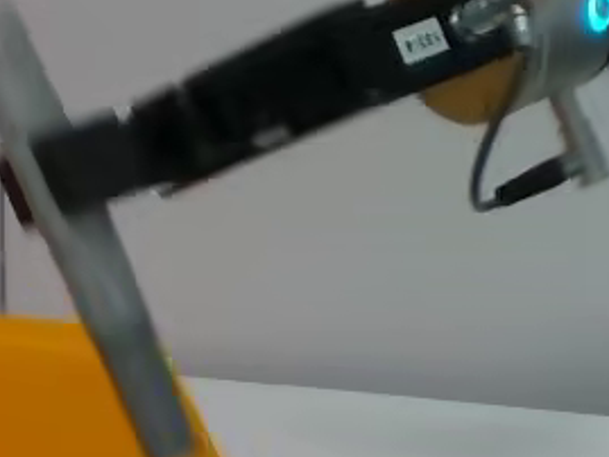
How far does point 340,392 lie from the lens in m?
0.823

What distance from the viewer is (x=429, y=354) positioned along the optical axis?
0.842m

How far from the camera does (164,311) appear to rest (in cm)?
88.1

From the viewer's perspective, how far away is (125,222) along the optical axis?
2.881ft

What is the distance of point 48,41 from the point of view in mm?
869

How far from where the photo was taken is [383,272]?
840 millimetres

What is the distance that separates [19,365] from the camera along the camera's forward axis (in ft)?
1.648

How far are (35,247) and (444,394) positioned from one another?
0.279 metres

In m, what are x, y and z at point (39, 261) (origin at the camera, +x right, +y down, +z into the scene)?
(-0.169, 0.021, 0.902)

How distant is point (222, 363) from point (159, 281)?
0.213 feet

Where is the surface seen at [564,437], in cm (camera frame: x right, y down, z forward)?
(14.1, 11.4, 74.4)

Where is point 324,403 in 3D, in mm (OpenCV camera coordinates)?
(12, 102, 802)

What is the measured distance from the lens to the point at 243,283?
865mm

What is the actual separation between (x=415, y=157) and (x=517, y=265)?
89mm

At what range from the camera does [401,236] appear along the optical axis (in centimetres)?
83.3
